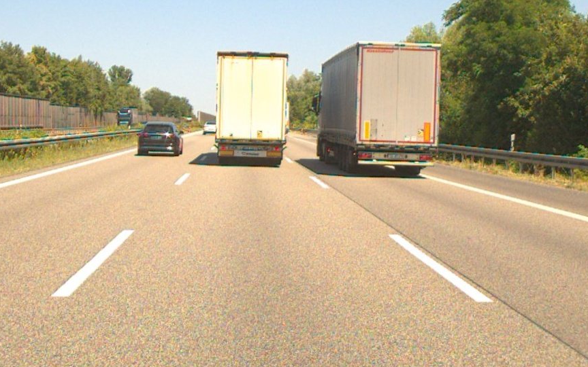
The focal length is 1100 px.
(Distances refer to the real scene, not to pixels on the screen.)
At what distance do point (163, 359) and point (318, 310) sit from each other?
2226 millimetres

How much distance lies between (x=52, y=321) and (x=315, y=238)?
21.8 ft

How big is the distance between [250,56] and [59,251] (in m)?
26.3

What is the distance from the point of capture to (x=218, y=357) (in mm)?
7216

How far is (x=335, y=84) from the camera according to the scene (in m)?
41.7

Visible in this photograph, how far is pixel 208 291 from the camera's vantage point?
10093 mm

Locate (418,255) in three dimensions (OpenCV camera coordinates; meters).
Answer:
(1.47, 0.81, 13.05)

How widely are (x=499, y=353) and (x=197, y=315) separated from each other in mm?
2528

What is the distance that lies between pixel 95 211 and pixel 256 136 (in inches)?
808

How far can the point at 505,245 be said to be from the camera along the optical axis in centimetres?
1423

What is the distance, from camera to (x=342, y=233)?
51.1 feet

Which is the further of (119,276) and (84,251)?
(84,251)

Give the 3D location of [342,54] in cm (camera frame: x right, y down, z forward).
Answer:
(174, -438, 3903)

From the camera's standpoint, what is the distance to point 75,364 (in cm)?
702

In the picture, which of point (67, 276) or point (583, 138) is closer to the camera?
point (67, 276)

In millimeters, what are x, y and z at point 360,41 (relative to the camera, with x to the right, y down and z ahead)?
(2032, -4163, 33638)

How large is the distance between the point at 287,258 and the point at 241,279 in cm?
174

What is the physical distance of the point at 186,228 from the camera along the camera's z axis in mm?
16076

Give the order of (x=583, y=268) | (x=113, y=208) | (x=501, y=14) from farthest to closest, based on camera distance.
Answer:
(x=501, y=14) > (x=113, y=208) > (x=583, y=268)

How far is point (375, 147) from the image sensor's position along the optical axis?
108ft

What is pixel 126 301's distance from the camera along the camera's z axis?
9.46 m

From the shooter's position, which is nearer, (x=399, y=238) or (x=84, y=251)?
(x=84, y=251)

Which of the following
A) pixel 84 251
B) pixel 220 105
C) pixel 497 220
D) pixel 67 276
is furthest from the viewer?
pixel 220 105
